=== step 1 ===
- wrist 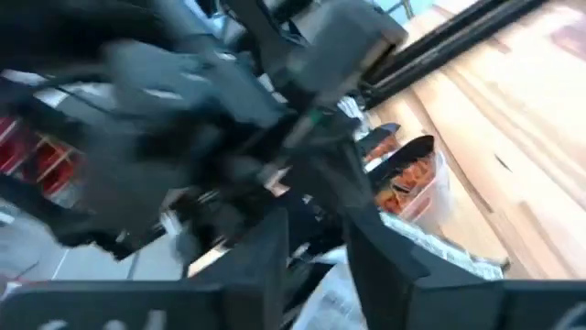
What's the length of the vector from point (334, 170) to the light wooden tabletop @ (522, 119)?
~12.6 inches
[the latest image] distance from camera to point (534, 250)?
~10.4 inches
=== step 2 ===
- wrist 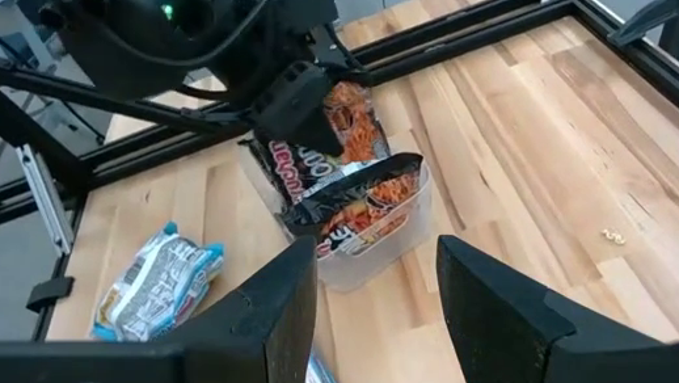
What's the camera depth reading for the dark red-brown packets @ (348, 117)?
~14.1 inches
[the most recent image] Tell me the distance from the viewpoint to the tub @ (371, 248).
~14.5 inches
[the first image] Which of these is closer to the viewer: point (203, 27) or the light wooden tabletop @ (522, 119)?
point (203, 27)
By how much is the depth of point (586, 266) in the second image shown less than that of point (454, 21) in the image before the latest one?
5.0 inches
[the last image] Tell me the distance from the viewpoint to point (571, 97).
~18.1 inches
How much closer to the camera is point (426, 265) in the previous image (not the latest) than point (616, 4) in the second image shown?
65.9 inches
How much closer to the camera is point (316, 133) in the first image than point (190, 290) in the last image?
11.3 inches
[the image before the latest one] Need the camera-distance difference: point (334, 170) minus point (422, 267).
~3.1 inches
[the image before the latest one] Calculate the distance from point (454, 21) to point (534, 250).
~14.9 inches
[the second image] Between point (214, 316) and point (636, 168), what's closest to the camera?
point (214, 316)
